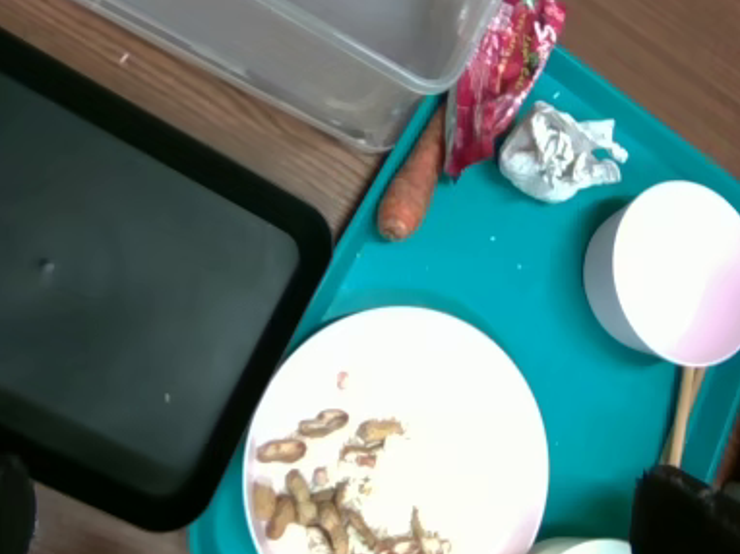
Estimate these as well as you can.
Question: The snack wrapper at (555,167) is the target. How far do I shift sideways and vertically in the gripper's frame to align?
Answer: Right: 0.136 m, down: 0.043 m.

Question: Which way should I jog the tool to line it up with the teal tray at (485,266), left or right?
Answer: Right.

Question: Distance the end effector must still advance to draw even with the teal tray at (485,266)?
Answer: 0.301 m.

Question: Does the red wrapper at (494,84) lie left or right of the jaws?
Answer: Right.

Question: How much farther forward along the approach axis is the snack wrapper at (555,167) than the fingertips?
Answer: 0.305 m.

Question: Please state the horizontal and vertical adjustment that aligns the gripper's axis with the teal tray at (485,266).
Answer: Right: 0.099 m, down: 0.110 m.

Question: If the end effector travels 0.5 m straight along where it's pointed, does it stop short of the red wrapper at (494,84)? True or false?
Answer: False.

